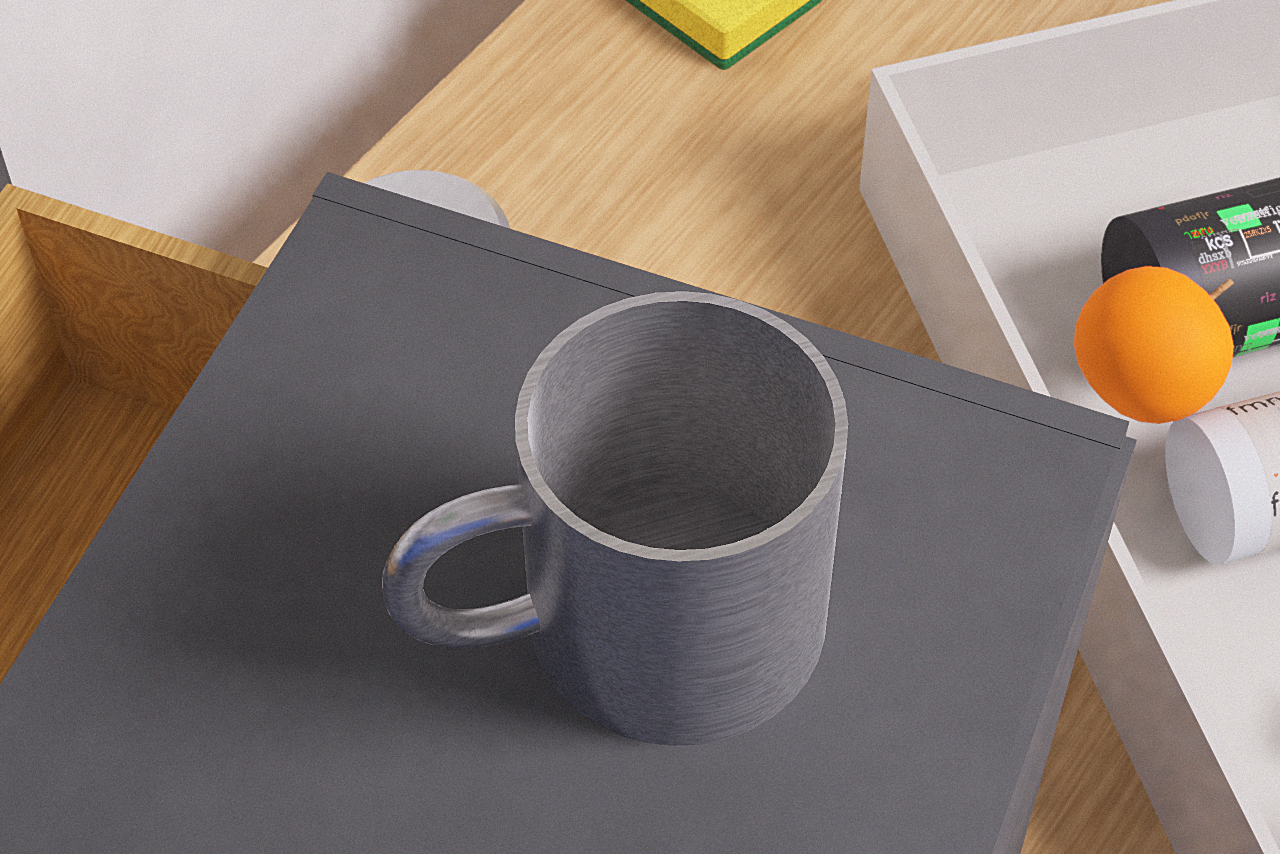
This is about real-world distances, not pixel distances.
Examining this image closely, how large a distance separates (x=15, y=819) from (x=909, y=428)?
259 millimetres

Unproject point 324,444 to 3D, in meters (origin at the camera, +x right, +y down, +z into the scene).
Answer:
(-0.087, 0.005, 0.665)

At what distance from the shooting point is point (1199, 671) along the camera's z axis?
91.7cm

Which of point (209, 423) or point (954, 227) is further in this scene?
point (954, 227)

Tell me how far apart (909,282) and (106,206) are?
14.47 inches

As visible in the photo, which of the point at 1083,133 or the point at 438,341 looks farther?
the point at 1083,133

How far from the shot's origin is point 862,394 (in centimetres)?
67.5

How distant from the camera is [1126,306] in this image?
0.902 metres

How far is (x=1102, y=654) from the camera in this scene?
2.955 feet

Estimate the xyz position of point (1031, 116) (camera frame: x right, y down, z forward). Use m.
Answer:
(0.171, -0.136, 1.052)

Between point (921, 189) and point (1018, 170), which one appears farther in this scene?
point (1018, 170)

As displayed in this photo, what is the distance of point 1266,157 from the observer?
3.513 ft

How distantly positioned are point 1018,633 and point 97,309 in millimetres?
333

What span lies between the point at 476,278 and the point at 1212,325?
13.00 inches

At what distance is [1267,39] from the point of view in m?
1.058

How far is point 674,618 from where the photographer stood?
22.05 inches

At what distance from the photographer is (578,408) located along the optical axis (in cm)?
60.2
